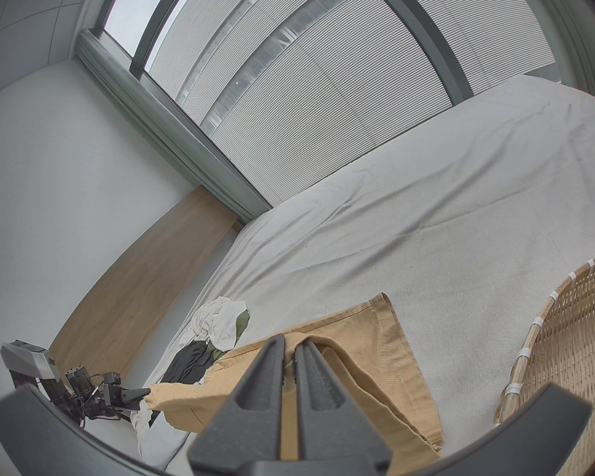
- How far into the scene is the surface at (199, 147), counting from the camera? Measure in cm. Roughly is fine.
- 109 cm
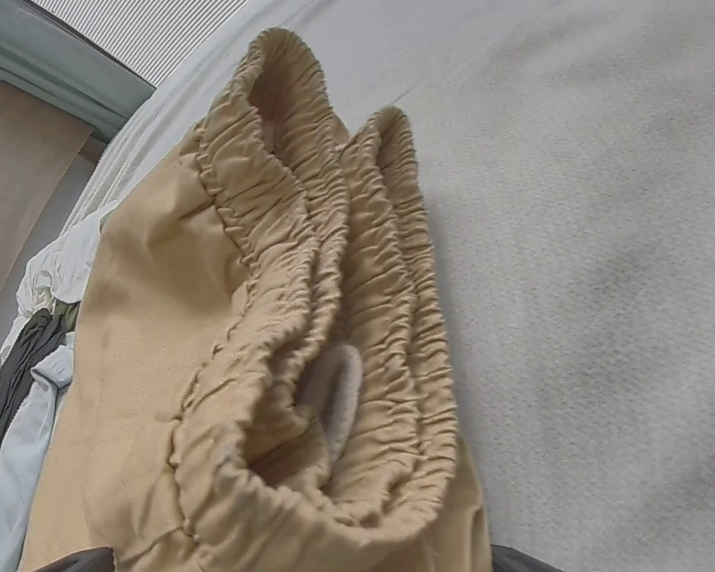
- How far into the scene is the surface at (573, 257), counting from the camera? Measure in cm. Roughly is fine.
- 10 cm
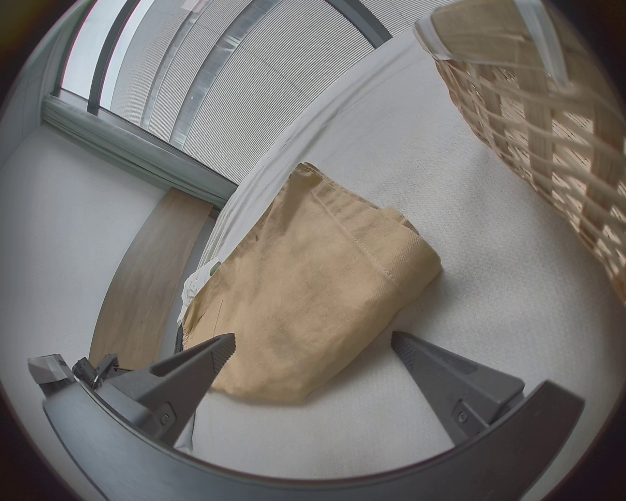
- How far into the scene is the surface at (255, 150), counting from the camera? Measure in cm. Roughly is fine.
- 104 cm
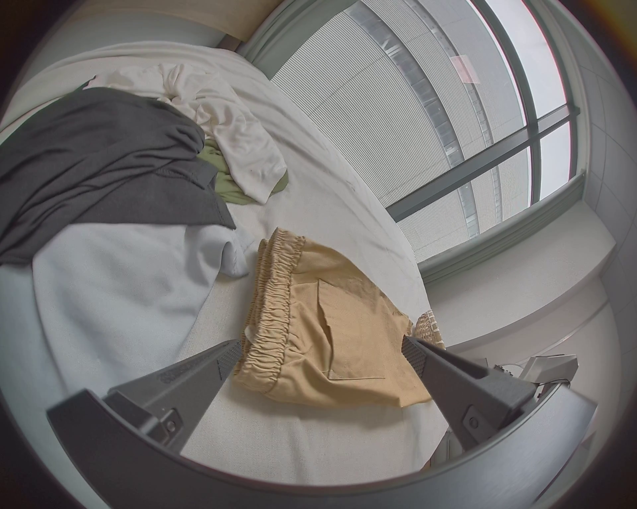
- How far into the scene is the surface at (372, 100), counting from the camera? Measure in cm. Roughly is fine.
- 82 cm
